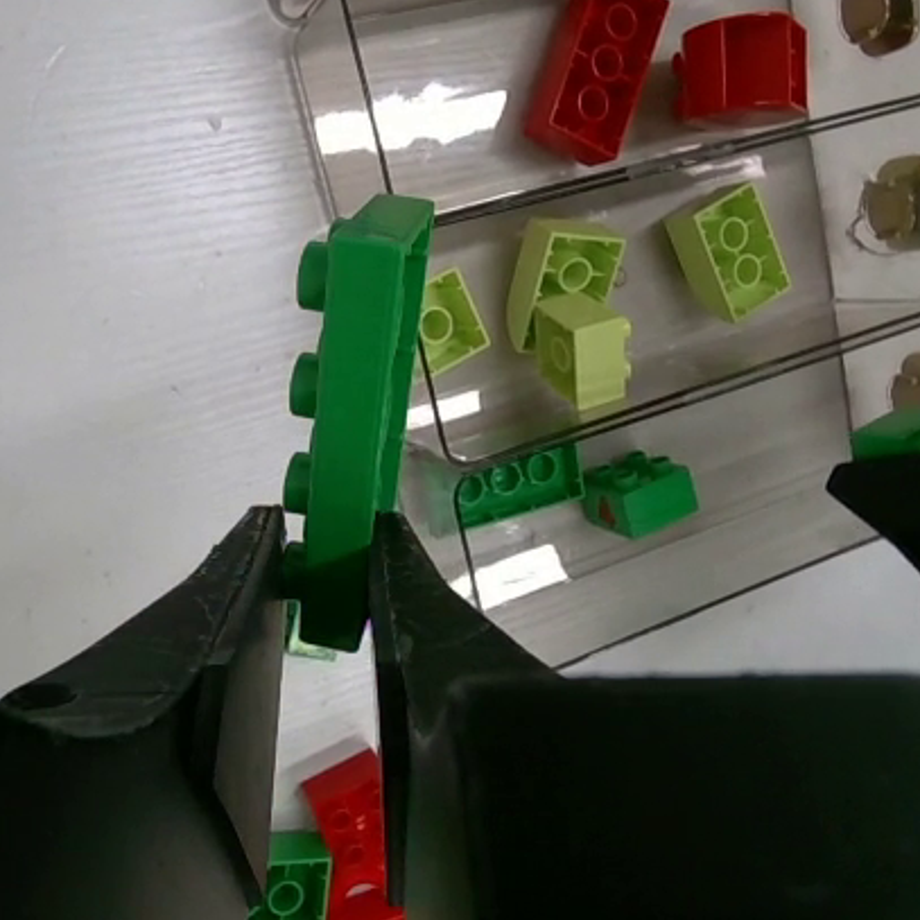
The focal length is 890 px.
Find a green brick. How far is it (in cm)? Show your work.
Location: (726, 247)
Opposite edges: (708, 204), (756, 311)
Size in pixels = √((756 − 708)² + (311 − 204)²) = 117 px
Physical size ≈ 4.8 cm
Depth = focal length × physical size / size in pixels = 890 × 4.8 / 117 = 36.5 cm
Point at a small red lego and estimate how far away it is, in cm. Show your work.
Location: (742, 68)
Opposite edges: (677, 73), (805, 66)
Size in pixels = √((805 − 677)² + (73 − 66)²) = 128 px
Physical size ≈ 4.6 cm
Depth = focal length × physical size / size in pixels = 890 × 4.6 / 128 = 32.0 cm
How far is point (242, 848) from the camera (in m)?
0.09
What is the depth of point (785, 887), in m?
0.03
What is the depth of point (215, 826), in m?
0.07
